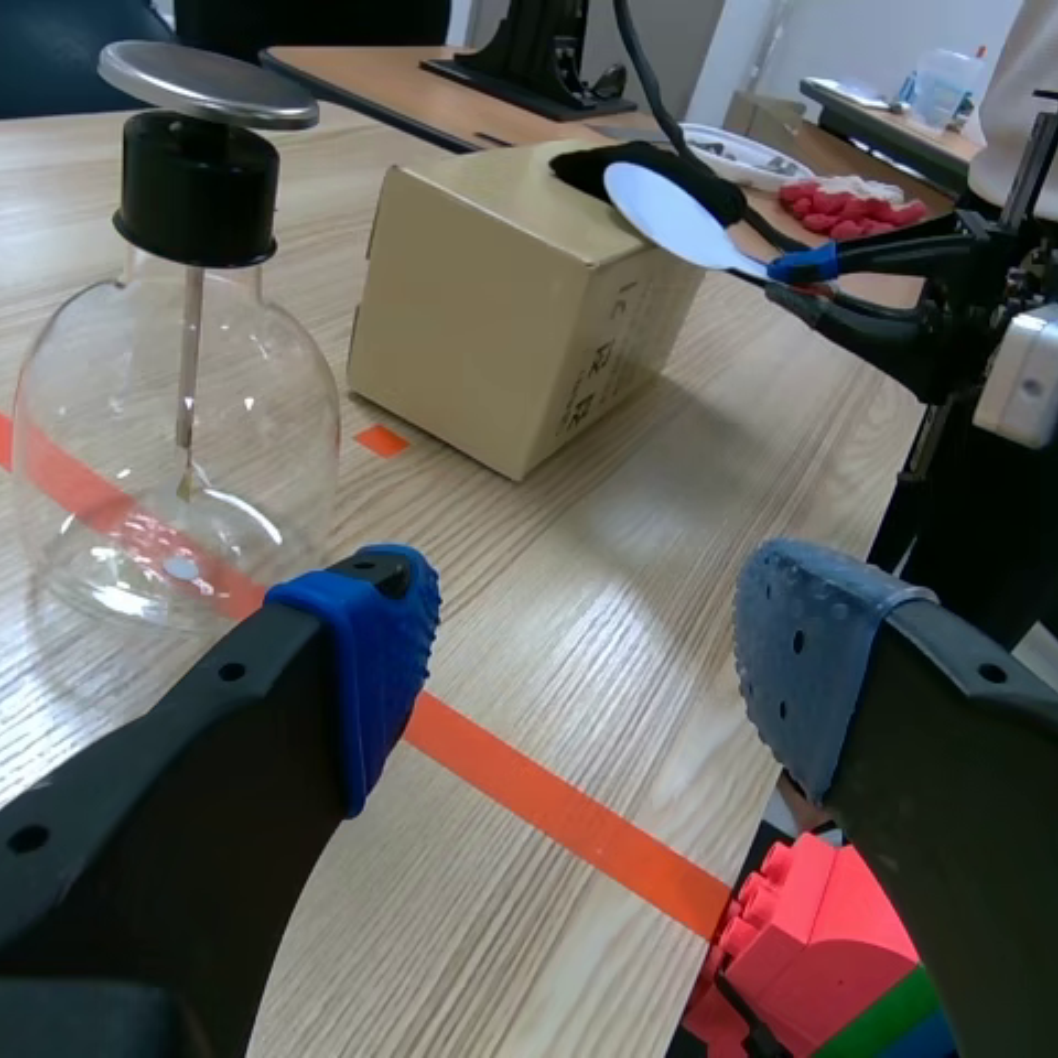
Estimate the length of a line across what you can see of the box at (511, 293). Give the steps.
Actual size: about 12.2 cm
Opposite edges: (433, 432), (570, 188)
Size in pixels = sqrt((570 - 433)^2 + (432 - 188)^2) = 280 px
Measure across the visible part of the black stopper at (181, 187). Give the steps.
Actual size: about 3.5 cm
Opposite edges: (123, 182), (274, 197)
Size in pixels = sqrt((274 - 123)^2 + (197 - 182)^2) = 152 px
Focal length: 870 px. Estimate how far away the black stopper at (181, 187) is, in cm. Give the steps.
Depth = focal length * actual size / size in pixels = 870 * 3.5 / 152 = 20.0 cm
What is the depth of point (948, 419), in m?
0.391
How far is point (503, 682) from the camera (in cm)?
29.1
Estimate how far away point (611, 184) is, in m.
0.365
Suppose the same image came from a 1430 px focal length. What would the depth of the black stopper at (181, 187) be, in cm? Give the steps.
Depth = focal length * actual size / size in pixels = 1430 * 3.5 / 152 = 32.9 cm
